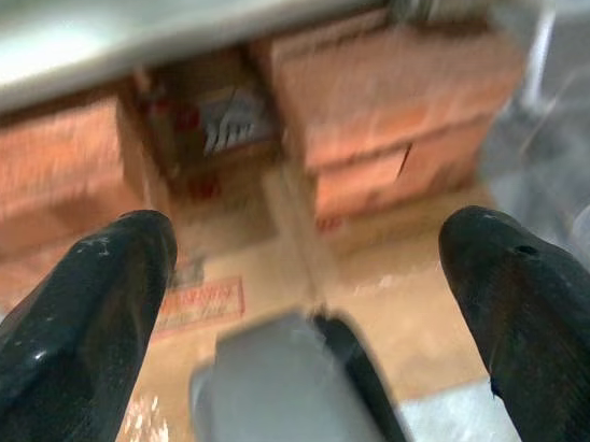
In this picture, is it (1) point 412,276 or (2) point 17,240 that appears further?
(1) point 412,276

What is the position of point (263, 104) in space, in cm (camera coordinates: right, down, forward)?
(-4.6, -16.7, 61.9)

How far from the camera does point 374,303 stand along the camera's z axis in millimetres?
497

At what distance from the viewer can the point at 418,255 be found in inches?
20.42

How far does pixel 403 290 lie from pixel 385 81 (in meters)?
0.242

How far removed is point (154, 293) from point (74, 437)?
1.26 inches

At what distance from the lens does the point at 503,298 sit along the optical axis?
0.251 ft

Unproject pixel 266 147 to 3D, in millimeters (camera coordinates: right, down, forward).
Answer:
(-40, -100, 594)

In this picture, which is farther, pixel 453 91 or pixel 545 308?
pixel 453 91

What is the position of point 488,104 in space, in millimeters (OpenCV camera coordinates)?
(183, -110, 411)

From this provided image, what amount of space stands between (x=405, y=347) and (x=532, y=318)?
1.417 ft

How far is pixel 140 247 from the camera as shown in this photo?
0.080 metres

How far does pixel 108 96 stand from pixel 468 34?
334 millimetres

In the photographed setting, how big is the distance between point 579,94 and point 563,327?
0.688m

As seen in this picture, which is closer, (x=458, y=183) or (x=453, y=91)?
(x=453, y=91)

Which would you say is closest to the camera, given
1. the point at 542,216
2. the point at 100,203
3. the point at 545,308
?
the point at 545,308

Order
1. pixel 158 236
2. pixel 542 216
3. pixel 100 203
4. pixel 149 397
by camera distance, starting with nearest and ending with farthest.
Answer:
pixel 158 236 → pixel 100 203 → pixel 149 397 → pixel 542 216

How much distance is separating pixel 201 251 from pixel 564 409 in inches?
19.40

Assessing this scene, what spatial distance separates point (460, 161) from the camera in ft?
1.626

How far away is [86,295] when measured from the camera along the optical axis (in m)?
0.061

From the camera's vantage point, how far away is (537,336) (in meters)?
0.068

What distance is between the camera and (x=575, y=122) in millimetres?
593

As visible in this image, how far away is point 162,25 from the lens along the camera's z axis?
1.178 ft
